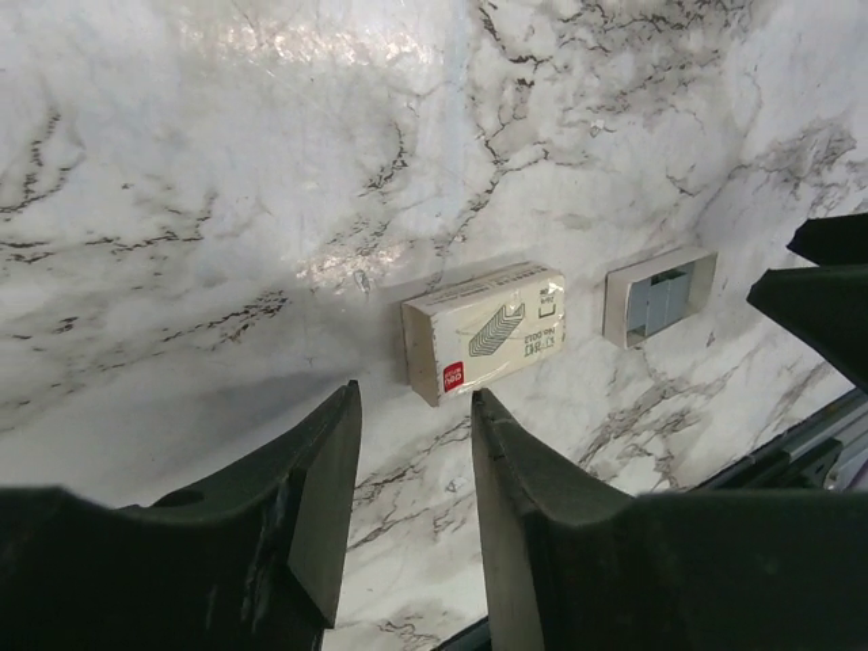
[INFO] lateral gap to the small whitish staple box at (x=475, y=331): right 18 mm
